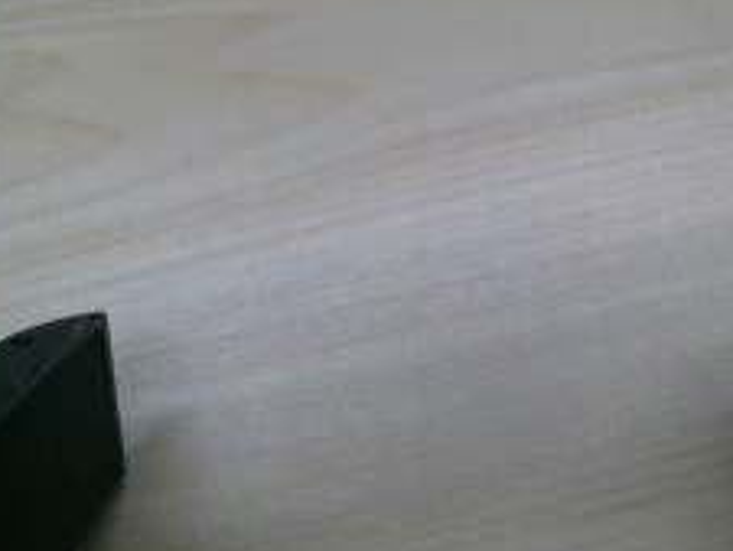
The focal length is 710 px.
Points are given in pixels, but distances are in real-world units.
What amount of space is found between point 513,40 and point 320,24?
37 mm

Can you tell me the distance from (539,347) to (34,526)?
7.1cm

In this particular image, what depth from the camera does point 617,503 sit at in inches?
3.76

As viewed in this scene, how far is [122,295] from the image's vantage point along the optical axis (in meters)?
0.11

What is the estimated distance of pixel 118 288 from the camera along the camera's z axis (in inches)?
4.50

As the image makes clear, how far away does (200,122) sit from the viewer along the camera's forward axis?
13.0cm

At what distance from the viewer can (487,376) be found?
0.344ft

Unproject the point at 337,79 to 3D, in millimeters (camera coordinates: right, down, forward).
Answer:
(-5, -36, 133)

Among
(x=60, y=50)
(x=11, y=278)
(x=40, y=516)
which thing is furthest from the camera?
(x=60, y=50)

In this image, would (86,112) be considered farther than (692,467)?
Yes

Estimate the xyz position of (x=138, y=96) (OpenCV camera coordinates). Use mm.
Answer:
(-42, -33, 133)

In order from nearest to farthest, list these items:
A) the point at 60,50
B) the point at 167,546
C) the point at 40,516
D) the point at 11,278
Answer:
the point at 40,516
the point at 167,546
the point at 11,278
the point at 60,50

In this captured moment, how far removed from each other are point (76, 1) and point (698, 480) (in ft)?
0.47

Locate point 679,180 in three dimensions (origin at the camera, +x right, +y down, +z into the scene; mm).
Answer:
(54, -16, 120)

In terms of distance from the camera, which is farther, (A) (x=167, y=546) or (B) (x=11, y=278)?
(B) (x=11, y=278)

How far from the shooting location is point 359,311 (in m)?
0.11

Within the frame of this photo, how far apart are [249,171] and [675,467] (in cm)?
8.3

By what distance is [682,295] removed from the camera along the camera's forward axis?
0.11 meters

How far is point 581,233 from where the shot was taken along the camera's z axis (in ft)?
0.38

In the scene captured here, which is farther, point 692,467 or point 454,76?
point 454,76

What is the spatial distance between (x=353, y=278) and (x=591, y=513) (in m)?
0.05

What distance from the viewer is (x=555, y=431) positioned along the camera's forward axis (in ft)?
0.33
